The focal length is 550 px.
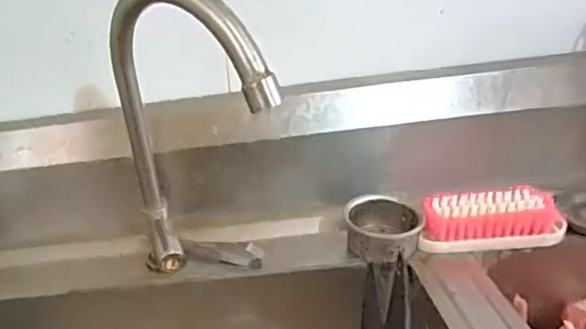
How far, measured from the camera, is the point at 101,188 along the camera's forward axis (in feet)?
2.15

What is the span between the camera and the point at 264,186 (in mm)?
587

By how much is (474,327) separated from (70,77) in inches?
18.13

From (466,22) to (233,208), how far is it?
0.30 m

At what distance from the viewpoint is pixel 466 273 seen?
1.760 ft

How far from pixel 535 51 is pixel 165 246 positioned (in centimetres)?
42.9

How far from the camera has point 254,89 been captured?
0.34 metres

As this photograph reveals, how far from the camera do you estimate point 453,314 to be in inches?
18.86

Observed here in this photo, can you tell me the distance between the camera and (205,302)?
1.863 ft

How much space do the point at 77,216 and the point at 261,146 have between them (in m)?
0.26

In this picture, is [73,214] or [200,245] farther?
[73,214]

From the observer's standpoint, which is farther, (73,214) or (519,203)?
(73,214)

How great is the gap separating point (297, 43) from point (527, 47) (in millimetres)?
236

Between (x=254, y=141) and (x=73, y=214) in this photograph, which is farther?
(x=73, y=214)

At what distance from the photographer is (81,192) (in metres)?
0.65

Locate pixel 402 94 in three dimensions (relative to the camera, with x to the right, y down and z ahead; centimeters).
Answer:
(10.9, -7.1, 60.5)

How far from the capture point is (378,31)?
608 mm

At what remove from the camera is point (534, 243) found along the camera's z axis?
0.57m

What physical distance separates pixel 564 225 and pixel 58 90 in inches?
21.04

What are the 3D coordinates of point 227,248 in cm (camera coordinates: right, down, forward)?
(-7.1, 9.0, 57.6)

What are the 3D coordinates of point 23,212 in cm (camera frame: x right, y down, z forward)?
(-32.8, 5.7, 62.3)
